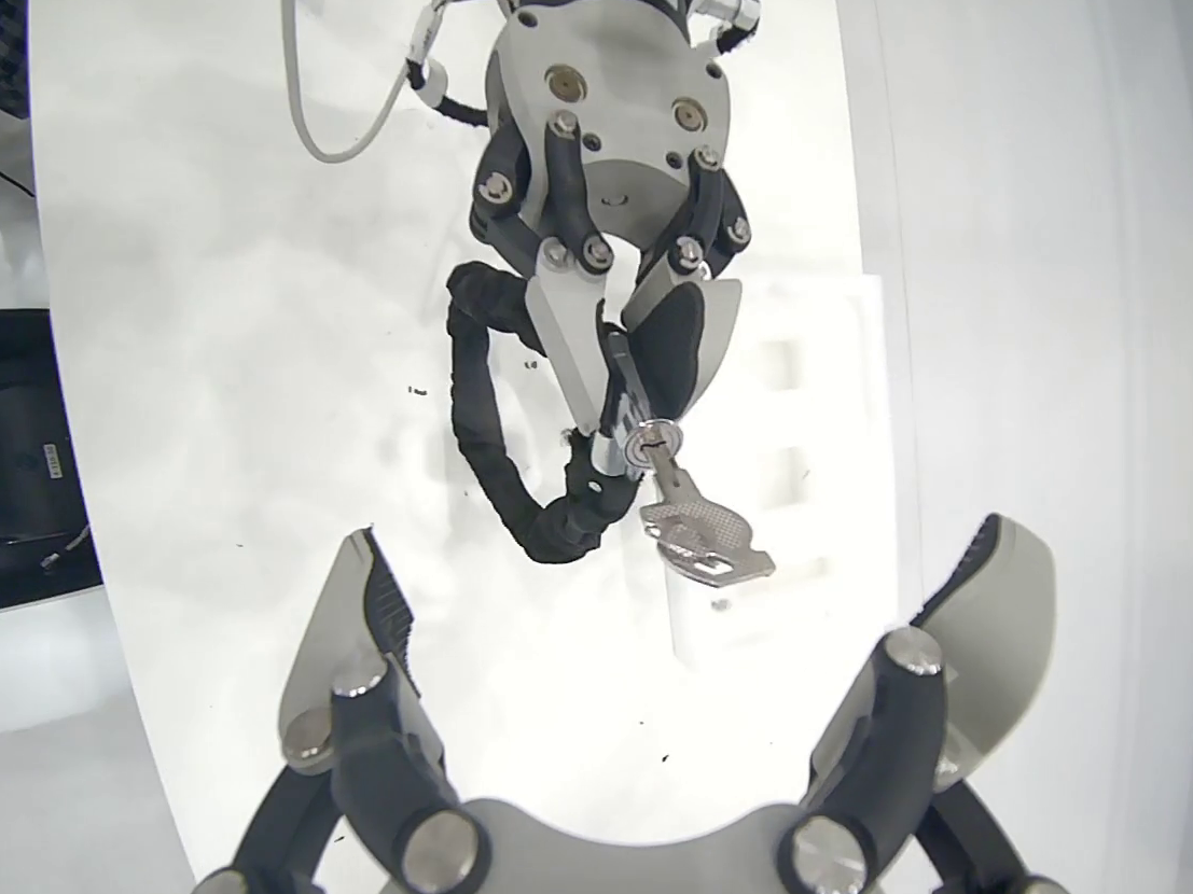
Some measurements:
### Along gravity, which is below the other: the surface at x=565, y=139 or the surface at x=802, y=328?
the surface at x=802, y=328

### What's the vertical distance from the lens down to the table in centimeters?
40 centimetres

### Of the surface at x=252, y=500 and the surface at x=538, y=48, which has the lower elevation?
the surface at x=252, y=500

